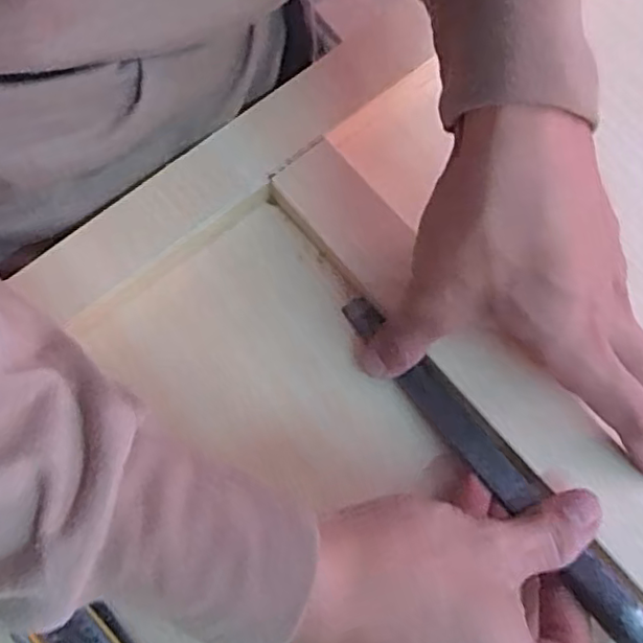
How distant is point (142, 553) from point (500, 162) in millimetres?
168

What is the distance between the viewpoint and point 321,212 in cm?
32.1

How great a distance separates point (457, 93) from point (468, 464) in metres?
0.161

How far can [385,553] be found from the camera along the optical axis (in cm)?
22.3

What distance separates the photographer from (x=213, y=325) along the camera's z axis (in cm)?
32.9

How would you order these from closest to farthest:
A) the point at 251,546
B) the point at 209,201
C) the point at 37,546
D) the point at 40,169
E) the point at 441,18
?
the point at 37,546 → the point at 251,546 → the point at 441,18 → the point at 40,169 → the point at 209,201

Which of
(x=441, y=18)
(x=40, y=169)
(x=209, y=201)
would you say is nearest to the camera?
(x=441, y=18)

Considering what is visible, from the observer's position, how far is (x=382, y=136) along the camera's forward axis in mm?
351

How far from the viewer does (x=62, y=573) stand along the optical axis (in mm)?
182

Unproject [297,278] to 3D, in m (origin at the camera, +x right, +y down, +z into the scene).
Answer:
(-0.012, -0.022, 0.333)

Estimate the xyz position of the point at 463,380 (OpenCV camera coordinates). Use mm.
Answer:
(66, 27, 303)

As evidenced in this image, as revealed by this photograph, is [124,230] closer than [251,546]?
No

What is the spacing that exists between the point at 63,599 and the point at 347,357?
172 millimetres

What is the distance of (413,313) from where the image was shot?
0.273m

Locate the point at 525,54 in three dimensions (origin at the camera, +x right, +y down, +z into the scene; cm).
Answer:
(6.8, -8.9, 21.3)

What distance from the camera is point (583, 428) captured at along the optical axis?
29.6 centimetres

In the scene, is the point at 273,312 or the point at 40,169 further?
the point at 273,312

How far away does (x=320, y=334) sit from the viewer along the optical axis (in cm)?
32.6

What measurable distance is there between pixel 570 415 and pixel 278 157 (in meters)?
0.187

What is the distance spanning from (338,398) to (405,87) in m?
0.172

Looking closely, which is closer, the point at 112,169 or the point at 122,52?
the point at 122,52

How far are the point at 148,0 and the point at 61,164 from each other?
0.273ft

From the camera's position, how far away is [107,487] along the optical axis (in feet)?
0.624
